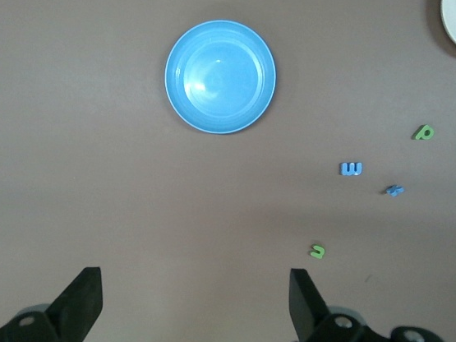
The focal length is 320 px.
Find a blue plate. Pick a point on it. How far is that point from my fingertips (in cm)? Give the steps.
Where the fingertips would meet: pixel (195, 286), depth ≈ 16.4 cm
Blue plate: pixel (221, 74), depth ≈ 58.9 cm
Forward = object depth - fingertip depth = 58.9 - 16.4 = 42.5 cm
Right of the fingertips ≈ 2.1 cm
Down from the fingertips ≈ -23.2 cm
Distance = sqrt(forward^2 + right^2 + down^2) = sqrt(42.5^2 + 2.1^2 + (-23.2)^2) = 48.5 cm
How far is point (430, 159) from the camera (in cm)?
60.5
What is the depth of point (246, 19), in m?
0.58
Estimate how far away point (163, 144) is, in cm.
61.6
